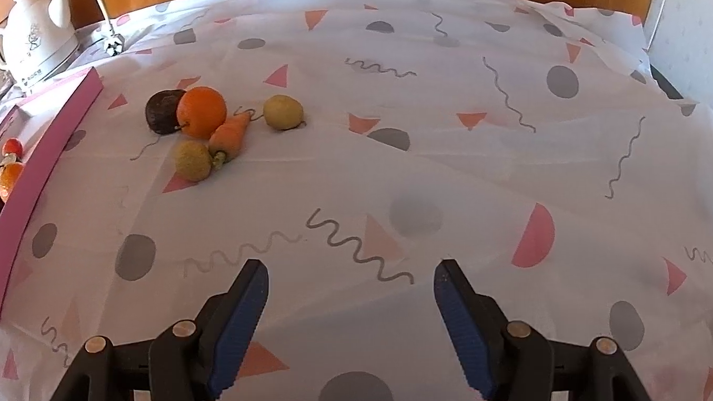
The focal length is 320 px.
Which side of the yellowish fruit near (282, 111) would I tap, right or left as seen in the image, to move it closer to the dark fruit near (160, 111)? right
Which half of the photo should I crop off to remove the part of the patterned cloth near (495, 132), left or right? right
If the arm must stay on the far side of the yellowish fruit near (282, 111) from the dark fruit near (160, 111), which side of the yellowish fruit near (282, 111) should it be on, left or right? right
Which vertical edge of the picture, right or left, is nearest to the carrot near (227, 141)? left
